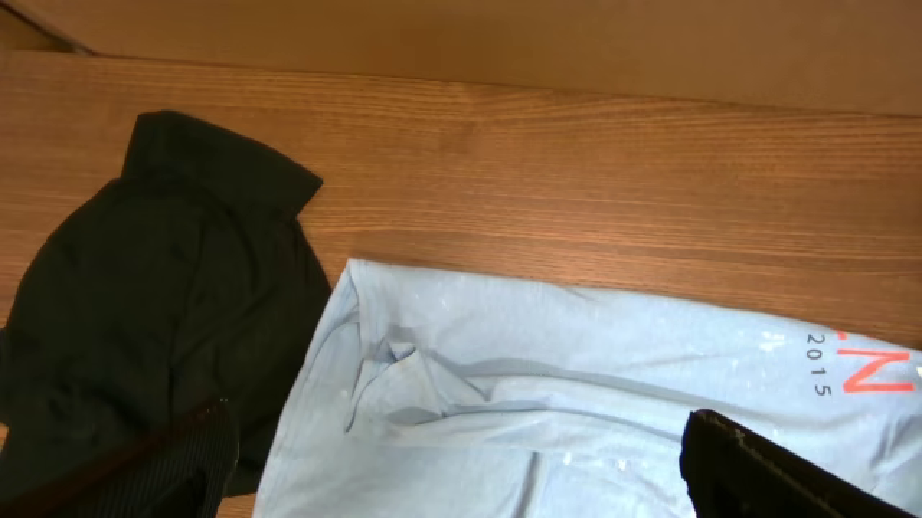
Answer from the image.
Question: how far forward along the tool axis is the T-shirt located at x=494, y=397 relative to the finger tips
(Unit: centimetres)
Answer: 25.7 centimetres.

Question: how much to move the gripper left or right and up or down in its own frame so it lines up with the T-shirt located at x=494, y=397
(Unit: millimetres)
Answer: Right 29 millimetres; down 228 millimetres.

